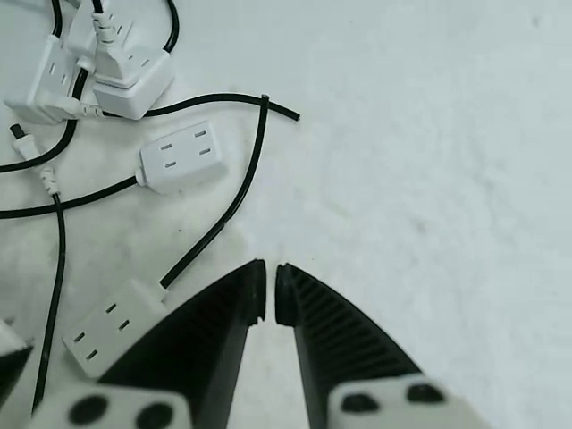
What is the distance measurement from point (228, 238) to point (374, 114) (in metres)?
0.118

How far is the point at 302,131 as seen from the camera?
0.254 m

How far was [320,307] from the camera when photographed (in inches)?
4.47

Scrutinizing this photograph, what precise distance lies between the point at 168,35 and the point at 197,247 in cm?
15.7

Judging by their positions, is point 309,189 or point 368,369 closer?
point 368,369

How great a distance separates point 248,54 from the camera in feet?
0.900

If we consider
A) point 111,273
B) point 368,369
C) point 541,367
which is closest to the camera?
point 368,369

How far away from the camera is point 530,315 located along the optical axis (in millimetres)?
211

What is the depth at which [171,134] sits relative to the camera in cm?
24.0

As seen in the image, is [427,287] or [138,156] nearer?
[427,287]

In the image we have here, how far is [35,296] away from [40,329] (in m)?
0.020

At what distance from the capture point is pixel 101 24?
21.5 centimetres

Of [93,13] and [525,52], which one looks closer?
[93,13]

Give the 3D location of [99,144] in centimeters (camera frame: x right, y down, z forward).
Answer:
(-12.8, -4.6, 26.7)

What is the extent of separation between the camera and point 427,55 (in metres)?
0.259

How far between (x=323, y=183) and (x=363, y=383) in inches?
6.68

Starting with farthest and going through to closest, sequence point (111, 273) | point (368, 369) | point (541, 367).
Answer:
point (111, 273) > point (541, 367) > point (368, 369)

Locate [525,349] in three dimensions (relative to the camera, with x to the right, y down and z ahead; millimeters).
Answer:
(118, 69, 206)

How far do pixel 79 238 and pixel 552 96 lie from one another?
300mm

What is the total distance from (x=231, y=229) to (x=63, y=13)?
0.708 feet

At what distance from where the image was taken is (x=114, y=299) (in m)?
0.229

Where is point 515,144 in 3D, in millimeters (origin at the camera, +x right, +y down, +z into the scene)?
(130, -41, 237)

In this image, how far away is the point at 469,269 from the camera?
0.220 meters
